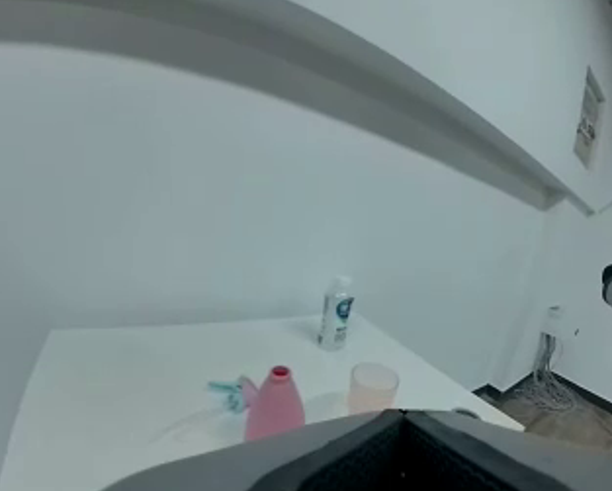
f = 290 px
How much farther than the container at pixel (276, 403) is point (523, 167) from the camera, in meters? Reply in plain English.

By about 0.887 meters.

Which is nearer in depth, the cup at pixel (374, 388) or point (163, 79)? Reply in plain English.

The cup at pixel (374, 388) is closest.

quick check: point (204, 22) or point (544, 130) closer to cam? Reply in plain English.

Point (204, 22) is closer.

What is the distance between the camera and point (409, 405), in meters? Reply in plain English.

That's 0.498 meters.

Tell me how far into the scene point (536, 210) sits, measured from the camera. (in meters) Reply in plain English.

1.415 meters from the camera.

